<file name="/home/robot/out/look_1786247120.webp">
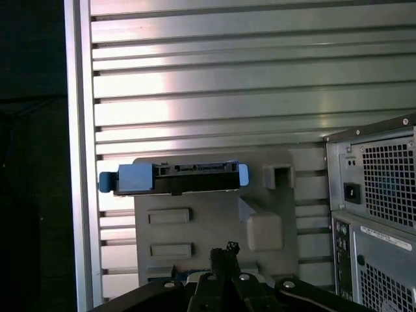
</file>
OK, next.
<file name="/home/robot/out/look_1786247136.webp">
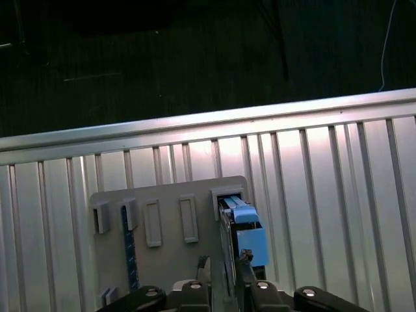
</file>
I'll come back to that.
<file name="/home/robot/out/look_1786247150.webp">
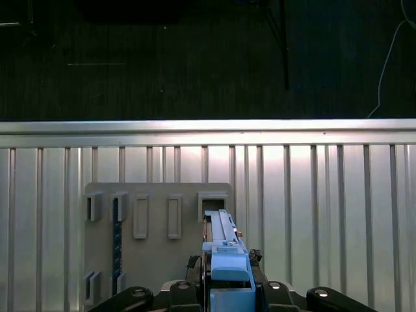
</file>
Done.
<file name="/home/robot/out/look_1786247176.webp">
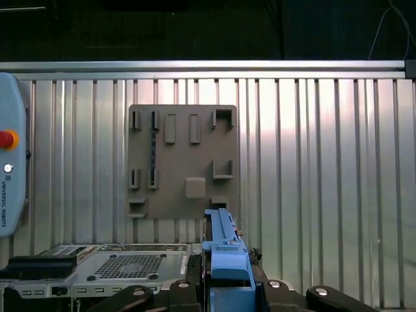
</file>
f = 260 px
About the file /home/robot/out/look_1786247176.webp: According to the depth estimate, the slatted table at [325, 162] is 502 millimeters from the camera.
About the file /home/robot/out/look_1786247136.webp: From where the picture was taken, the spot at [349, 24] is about 1171 millimeters away.
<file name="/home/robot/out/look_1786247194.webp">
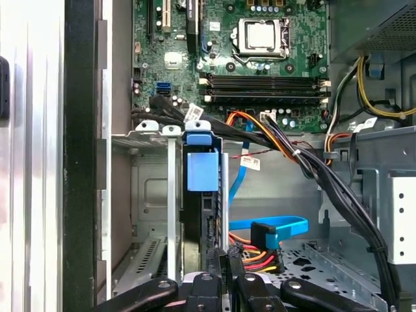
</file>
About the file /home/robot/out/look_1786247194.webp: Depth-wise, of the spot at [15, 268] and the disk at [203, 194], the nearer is the disk at [203, 194].
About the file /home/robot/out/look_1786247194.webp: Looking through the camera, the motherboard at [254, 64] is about 320 millimeters away.
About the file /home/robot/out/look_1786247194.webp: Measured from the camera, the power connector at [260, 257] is 180 millimeters away.
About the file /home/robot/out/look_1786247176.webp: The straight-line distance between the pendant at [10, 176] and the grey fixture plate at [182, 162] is 303 millimeters.
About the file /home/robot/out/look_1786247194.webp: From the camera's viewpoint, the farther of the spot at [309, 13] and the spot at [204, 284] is the spot at [309, 13].
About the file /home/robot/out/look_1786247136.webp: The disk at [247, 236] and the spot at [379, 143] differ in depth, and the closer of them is the disk at [247, 236].
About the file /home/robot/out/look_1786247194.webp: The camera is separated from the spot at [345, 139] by 278 millimeters.
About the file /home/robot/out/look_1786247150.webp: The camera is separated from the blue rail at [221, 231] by 198 millimeters.
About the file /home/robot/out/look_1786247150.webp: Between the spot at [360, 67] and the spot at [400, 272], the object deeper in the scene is the spot at [360, 67].
